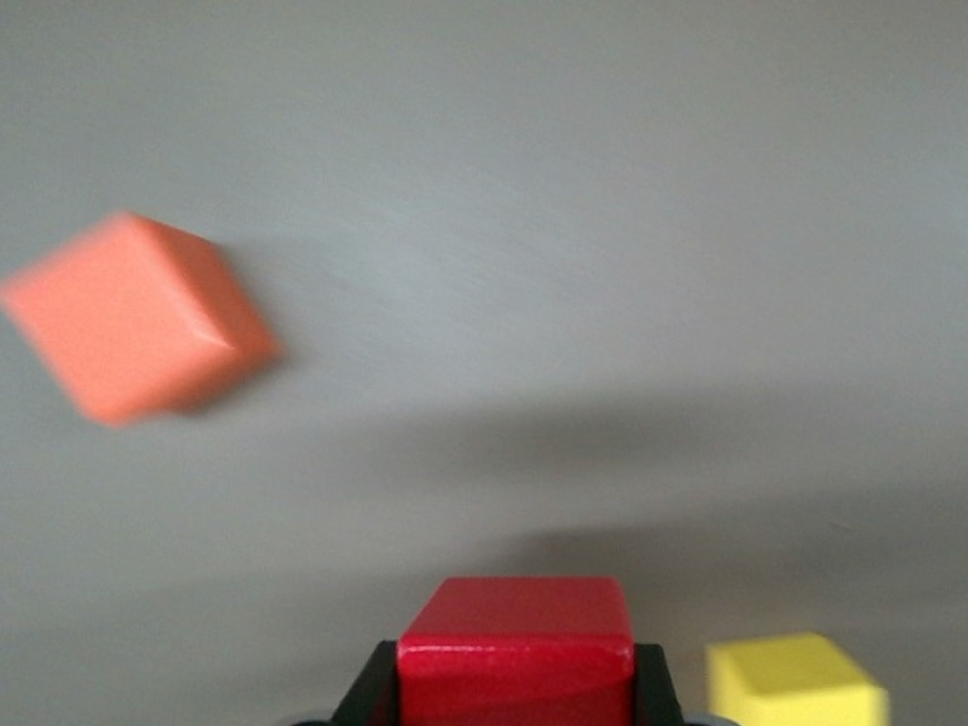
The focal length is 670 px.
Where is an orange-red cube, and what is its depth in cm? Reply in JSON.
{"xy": [139, 315], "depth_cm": 21.6}
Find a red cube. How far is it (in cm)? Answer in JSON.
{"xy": [514, 697], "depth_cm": 14.4}
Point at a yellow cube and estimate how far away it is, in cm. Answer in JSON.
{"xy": [798, 697], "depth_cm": 25.0}
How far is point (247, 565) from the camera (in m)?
0.274
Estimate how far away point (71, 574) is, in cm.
26.9
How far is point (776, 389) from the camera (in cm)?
28.3
